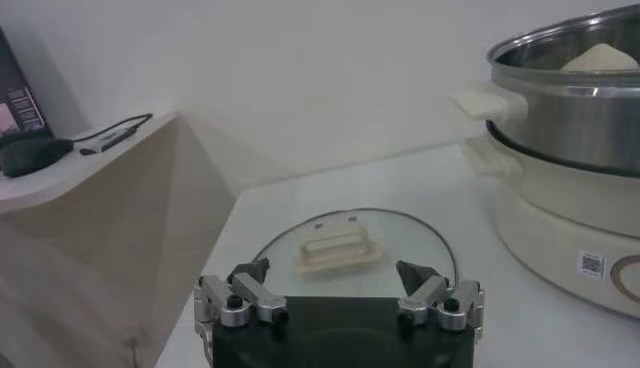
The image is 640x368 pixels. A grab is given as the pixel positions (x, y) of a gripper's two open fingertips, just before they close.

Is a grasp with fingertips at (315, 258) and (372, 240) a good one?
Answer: No

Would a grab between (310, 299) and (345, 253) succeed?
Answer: No

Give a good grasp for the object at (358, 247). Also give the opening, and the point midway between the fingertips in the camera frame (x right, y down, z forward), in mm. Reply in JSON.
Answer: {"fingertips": [[360, 267], [374, 232]], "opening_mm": 64, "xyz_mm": [57, 78, 407]}

